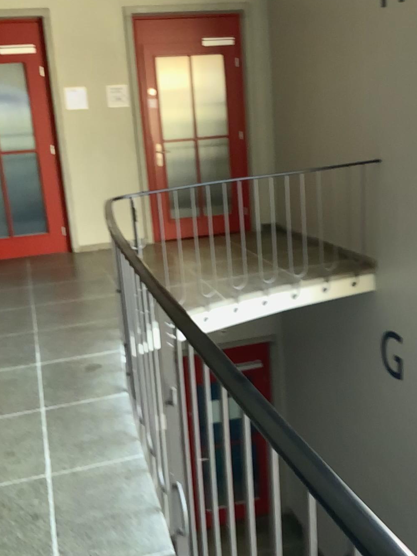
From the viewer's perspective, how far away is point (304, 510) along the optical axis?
994 mm

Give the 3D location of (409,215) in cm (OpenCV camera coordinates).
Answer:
(149, -47, 492)

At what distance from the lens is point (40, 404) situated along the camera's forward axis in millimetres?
3446

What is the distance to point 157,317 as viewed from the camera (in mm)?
2048

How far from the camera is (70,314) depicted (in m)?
4.95

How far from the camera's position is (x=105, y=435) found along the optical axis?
120 inches

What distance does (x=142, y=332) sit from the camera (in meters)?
2.24

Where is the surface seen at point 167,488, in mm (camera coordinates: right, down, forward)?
(-140, 713, 2255)

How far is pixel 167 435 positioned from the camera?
6.99 feet

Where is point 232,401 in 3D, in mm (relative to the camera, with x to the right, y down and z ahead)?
(47, 244, 1316)

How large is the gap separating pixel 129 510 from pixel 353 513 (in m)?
1.79

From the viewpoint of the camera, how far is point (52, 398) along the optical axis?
11.5 ft

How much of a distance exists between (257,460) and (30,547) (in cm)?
142

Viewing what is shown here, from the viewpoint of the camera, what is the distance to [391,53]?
493 cm
